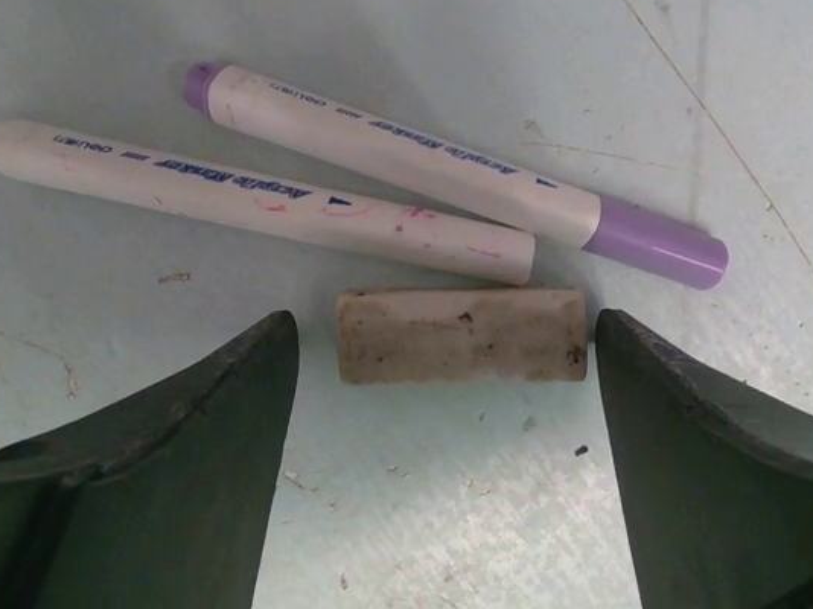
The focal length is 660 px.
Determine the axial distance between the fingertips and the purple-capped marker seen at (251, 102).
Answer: 2.9 centimeters
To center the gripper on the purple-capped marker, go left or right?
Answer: left
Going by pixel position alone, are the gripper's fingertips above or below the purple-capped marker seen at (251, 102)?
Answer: below
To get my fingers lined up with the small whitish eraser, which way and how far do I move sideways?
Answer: left: 0.6 centimeters
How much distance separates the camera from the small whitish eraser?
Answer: 14.2 centimeters
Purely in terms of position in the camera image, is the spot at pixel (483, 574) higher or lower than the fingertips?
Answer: lower
